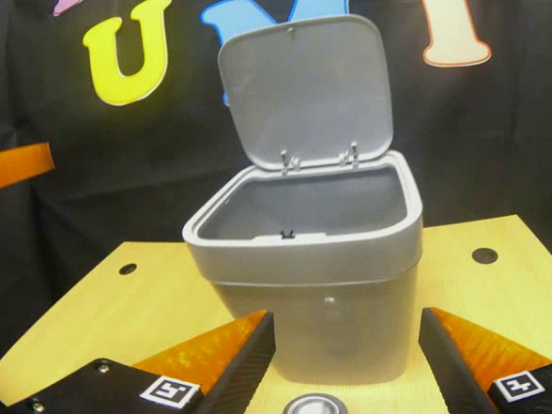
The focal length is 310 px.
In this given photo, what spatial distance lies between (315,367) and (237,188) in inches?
10.06

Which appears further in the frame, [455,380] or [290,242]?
[290,242]

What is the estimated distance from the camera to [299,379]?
1.094 feet

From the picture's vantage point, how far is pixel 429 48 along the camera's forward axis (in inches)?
18.93

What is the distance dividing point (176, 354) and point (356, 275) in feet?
0.477

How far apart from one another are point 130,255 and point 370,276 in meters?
0.755

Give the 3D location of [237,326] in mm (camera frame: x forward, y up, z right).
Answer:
(134, -64, -21)

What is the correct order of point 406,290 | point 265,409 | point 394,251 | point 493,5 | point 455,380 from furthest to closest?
1. point 493,5
2. point 265,409
3. point 406,290
4. point 394,251
5. point 455,380

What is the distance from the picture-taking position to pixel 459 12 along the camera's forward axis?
417 mm

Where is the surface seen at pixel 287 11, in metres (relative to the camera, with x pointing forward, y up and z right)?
(0.511, 0.462, -0.004)

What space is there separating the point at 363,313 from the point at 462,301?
0.294m

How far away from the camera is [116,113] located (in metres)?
0.700

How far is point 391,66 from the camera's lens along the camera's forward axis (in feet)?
1.719

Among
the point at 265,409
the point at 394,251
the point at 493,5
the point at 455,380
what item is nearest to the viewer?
the point at 455,380

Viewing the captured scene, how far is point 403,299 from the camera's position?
22.2 cm

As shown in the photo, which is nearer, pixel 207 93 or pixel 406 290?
pixel 406 290

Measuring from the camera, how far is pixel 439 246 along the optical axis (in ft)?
1.835

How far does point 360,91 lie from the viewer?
30.6 cm

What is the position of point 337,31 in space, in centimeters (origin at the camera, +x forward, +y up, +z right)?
(27.1, 21.6, 5.5)

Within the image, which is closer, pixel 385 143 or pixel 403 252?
pixel 403 252

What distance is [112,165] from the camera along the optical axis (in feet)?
2.559

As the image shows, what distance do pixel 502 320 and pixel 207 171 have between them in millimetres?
715

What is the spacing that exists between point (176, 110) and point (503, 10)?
812mm
